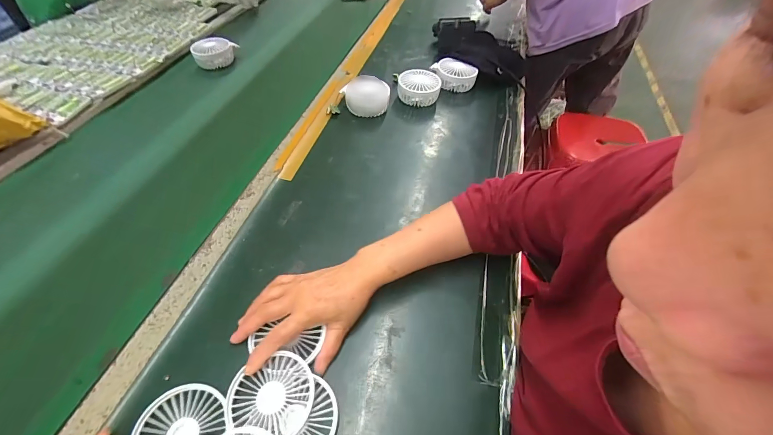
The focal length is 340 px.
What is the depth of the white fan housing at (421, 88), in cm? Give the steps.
Endpoints: (396, 88), (441, 88)
Actual size ~ 9.5 cm
Apparent size = 441 - 396 = 45 px
Depth = focal length * actual size / apparent size = 340 * 9.5 / 45 = 71.8 cm
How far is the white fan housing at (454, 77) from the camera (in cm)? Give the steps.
Endpoints: (430, 68), (477, 68)
Actual size ~ 10.6 cm
Apparent size = 477 - 430 = 47 px
Depth = focal length * actual size / apparent size = 340 * 10.6 / 47 = 76.7 cm
